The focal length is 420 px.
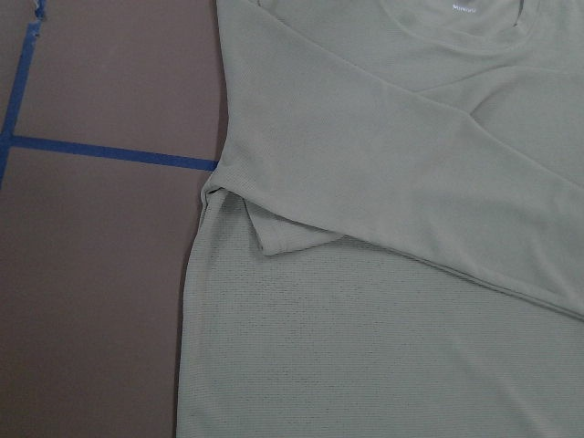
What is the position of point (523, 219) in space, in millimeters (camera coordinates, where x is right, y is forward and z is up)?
(225, 414, 2)

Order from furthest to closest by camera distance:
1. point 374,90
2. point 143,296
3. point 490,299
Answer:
point 374,90, point 490,299, point 143,296

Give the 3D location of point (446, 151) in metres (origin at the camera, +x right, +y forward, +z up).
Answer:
(0.152, 0.418, 0.069)

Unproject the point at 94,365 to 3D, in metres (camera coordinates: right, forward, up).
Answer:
(-0.154, 0.329, -0.112)

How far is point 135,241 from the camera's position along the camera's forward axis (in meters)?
0.353

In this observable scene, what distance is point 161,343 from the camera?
0.340 metres

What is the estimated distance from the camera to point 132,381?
1.085 ft

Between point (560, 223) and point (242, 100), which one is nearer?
point (242, 100)

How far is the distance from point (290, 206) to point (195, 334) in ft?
0.440

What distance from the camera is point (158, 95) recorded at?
15.05 inches

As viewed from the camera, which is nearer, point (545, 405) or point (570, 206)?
point (545, 405)

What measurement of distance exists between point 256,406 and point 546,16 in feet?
1.675

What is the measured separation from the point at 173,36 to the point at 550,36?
1.334 feet

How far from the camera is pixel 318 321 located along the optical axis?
1.188ft

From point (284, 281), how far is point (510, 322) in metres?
0.213

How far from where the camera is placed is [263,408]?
34.1 centimetres

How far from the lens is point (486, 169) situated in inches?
16.54

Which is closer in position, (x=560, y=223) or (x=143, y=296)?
(x=143, y=296)

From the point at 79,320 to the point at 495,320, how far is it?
35.7cm

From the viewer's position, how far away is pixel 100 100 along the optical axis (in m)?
0.373

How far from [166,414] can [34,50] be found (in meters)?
0.331

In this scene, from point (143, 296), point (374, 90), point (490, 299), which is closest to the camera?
point (143, 296)

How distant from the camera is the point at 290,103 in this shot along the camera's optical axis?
15.81 inches
